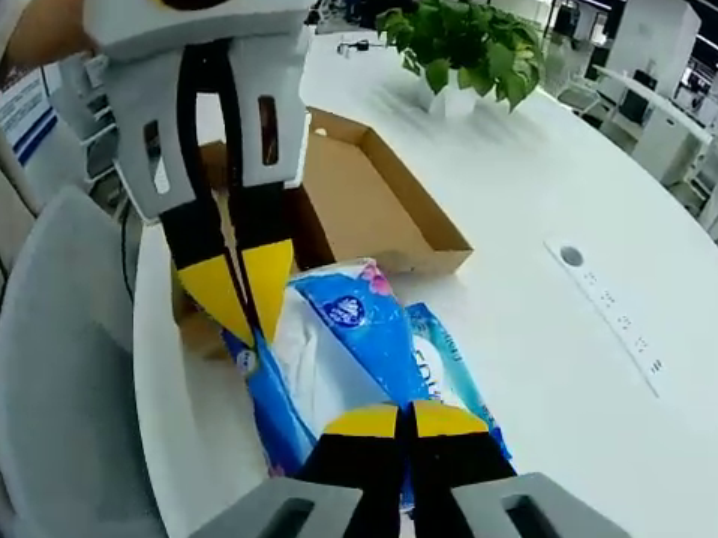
**Question:** Camera-to-spot at (200,128) range, in centimeters?
**Answer:** 63.2 cm, roughly.

**Question:** So how far away from us is the spot at (447,53) in this picture, in centimeters?
**Answer:** Looks like 49.0 cm.

**Question:** How far is the spot at (634,164) from me, looking through this camera, in centimeters?
**Answer:** Its depth is about 60.1 cm.

**Question:** Any idea how far the spot at (634,164) is from the spot at (613,471), in centimeters?
**Answer:** 83.2 cm

**Question:** Give me the range from the camera to the spot at (580,24). Give it in centimeters.
**Answer:** Estimated at 318.4 cm.

